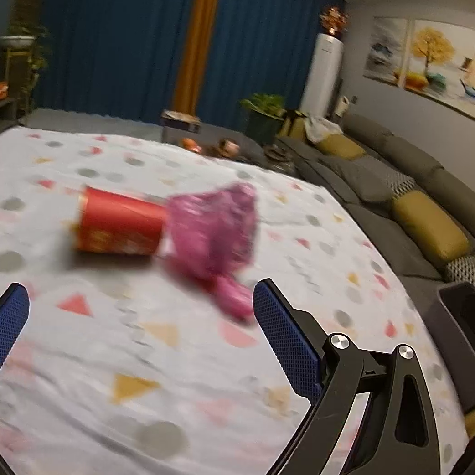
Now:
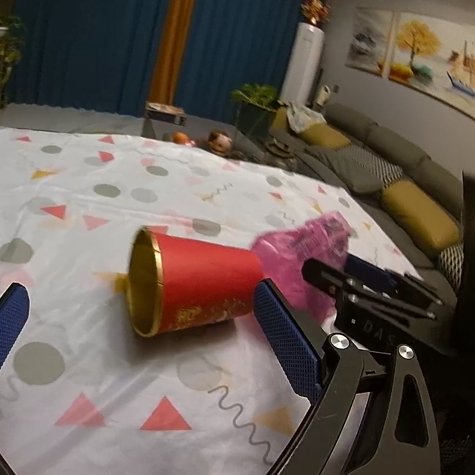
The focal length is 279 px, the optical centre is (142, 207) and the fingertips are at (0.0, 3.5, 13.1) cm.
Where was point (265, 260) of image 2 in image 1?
[173, 213]
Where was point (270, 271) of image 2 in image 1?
[175, 221]
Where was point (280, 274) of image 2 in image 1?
[184, 223]
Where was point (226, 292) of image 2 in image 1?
[131, 227]
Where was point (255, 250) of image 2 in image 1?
[169, 207]
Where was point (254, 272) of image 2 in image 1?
[157, 217]
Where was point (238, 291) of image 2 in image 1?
[140, 228]
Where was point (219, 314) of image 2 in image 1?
[125, 242]
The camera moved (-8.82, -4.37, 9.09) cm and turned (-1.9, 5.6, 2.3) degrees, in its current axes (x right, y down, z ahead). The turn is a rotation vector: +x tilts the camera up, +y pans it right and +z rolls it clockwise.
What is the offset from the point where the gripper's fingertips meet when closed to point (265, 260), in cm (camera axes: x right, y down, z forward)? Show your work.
Same point in image 1: (173, 213)
Lens distortion: too large to triangulate
Estimated depth ≈ 18.7 cm
Right of the camera ≈ 9.0 cm
Down from the camera ≈ 3.9 cm
Offset = (right, down, depth) - fingertips = (9.0, 3.9, 18.7) - (0.0, 3.5, 13.1) = (9.0, 0.4, 5.6) cm
If I closed now, would that point be between the fingertips? no
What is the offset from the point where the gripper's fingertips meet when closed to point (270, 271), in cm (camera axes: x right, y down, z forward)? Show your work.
Same point in image 1: (175, 221)
Lens distortion: too large to triangulate
Estimated depth ≈ 18.4 cm
Right of the camera ≈ 9.3 cm
Down from the camera ≈ 4.6 cm
Offset = (right, down, depth) - fingertips = (9.3, 4.6, 18.4) - (0.0, 3.5, 13.1) = (9.3, 1.1, 5.3) cm
If I closed now, would that point be between the fingertips? no
